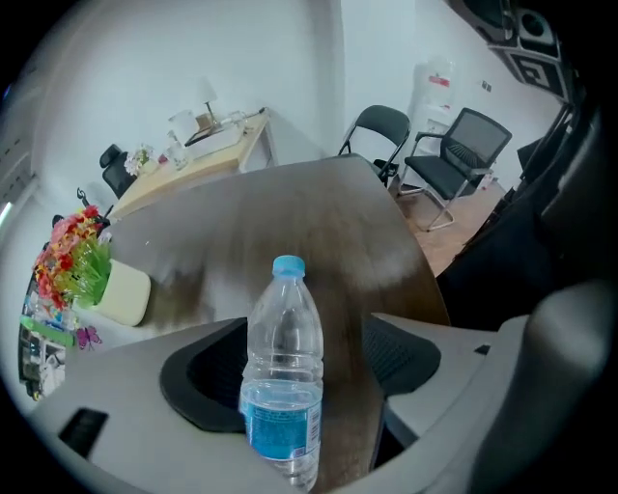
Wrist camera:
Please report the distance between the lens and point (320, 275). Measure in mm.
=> Roughly 167 millimetres.
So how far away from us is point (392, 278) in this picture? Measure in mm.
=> It's 155 millimetres away.
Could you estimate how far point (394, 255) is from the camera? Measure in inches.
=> It's roughly 6.7 inches from the lens.
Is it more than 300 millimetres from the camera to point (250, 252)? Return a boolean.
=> false
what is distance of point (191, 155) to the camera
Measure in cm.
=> I'd estimate 46.3 centimetres.
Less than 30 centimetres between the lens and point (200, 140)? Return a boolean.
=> false
